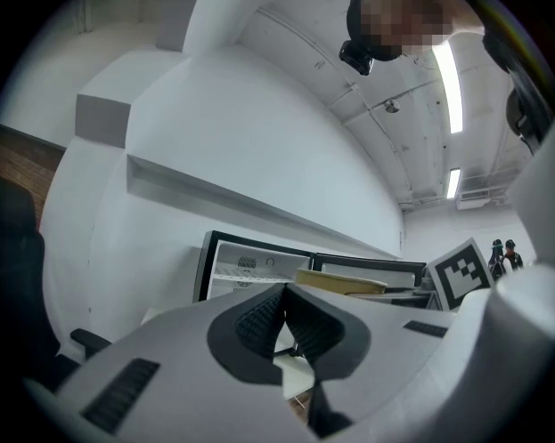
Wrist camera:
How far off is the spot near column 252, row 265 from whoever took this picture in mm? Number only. 628
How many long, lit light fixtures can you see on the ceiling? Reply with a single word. Two
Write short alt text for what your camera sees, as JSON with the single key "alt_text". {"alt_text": "Fisheye view past dark gripper fingers toward an open, black-edged white object beside a white wall"}
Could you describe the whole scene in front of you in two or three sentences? I see a white-walled room through a wide fisheye lens, with my dark gripper fingers in the lower middle of the view. Beyond them is an open object with a white interior and black edges, with a yellowish item nearby and a black-and-white square marker to the right. A person with a blurred face leans in at the top, and more figures stand in the background at the right.
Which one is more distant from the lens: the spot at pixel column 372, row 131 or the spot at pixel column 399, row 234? spot at pixel column 399, row 234
